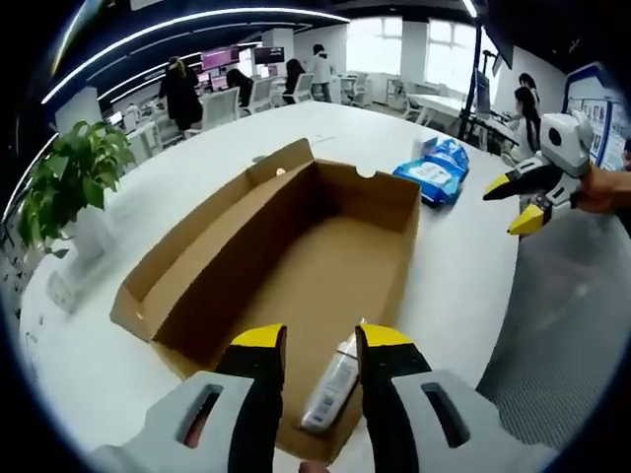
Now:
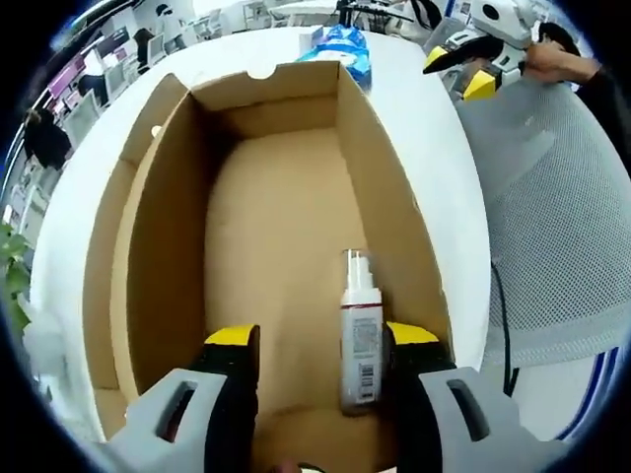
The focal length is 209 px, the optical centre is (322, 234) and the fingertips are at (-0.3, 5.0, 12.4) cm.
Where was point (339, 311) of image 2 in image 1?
[335, 353]
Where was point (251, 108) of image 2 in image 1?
[351, 193]
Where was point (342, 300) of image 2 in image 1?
[339, 347]
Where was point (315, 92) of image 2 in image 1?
[397, 201]
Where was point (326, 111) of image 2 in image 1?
[401, 220]
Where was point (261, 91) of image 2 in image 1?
[361, 185]
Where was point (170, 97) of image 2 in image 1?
[299, 155]
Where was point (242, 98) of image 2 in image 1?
[346, 183]
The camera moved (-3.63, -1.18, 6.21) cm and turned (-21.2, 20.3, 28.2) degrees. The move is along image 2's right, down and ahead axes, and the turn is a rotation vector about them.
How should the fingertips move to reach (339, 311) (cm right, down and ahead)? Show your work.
Match in image 1: (335, 353)
Lens distortion: too large to triangulate
Depth ≈ 15.6 cm
Right of the camera ≈ 1.3 cm
Down from the camera ≈ 6.0 cm
Offset = (right, down, depth) − fingertips = (1.3, 6.0, 15.6) − (-0.3, 5.0, 12.4) = (1.6, 1.0, 3.2) cm
Between the fingers? no
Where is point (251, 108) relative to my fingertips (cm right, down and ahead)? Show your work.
Match in image 1: (351, 193)
Lens distortion: too large to triangulate
Depth ≈ 17.9 cm
Right of the camera ≈ -7.4 cm
Down from the camera ≈ -13.1 cm
Offset = (right, down, depth) − fingertips = (-7.4, -13.1, 17.9) − (-0.3, 5.0, 12.4) = (-7.1, -18.1, 5.5) cm
Between the fingers? no
